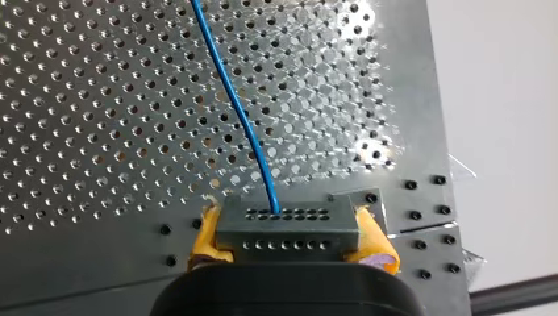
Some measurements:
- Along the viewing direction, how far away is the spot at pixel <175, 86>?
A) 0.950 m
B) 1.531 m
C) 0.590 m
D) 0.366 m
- D
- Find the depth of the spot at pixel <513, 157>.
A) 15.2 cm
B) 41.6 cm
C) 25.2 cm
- B
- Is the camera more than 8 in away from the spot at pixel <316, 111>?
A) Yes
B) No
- A
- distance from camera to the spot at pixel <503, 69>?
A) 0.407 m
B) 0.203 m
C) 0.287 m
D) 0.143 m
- A
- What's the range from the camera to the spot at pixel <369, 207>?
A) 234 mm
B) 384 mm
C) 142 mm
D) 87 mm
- B
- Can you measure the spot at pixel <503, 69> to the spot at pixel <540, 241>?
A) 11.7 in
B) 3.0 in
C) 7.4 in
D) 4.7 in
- C
